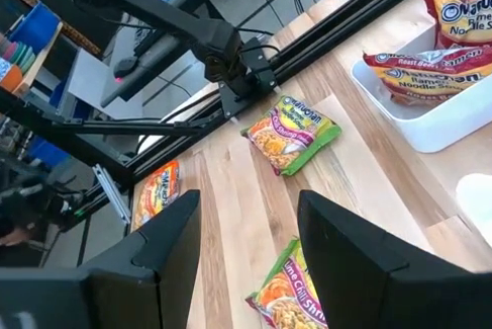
Give me the side offset to the lime chili shrimp packet @ (293, 131), measured from the fingertips. Answer in inches.
Right 4 inches
how far is the lime chili shrimp packet @ (293, 131) in front of gripper along the direction its pointing
Answer in inches.
16 inches
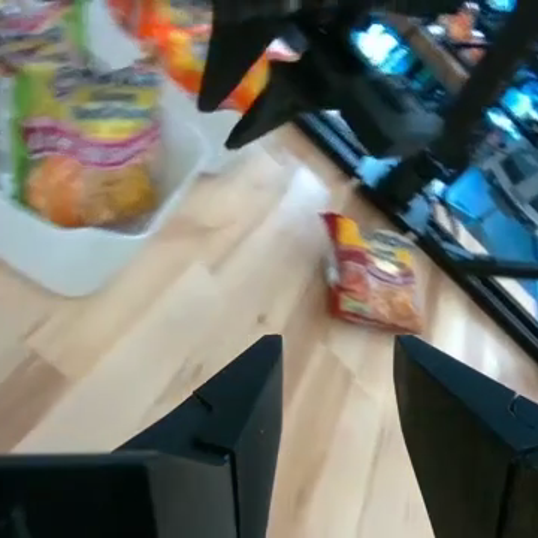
Give me the side offset to the white bin @ (72, 260), measured from the fingertips. Answer in inches.
Left 5 inches
how far is the packet @ (371, 275) in front of gripper along the direction its pointing
Answer in inches.
14 inches
